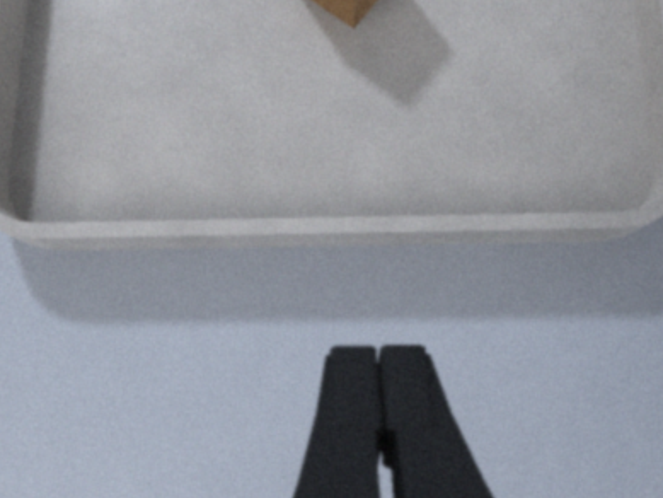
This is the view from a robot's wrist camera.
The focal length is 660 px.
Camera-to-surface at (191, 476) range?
257 millimeters

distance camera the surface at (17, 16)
288 millimeters

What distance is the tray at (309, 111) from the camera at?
281 millimeters

